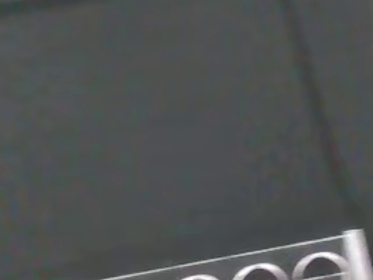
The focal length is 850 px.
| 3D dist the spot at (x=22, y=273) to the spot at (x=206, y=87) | 0.13 m |
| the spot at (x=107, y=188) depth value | 0.43 m |
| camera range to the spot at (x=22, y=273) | 0.41 m |
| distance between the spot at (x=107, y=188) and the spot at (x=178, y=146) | 0.04 m |
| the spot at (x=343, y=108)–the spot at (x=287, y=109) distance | 0.03 m |
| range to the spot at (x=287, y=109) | 0.44 m |
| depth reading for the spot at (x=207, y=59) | 0.47 m |
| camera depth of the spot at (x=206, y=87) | 0.46 m |
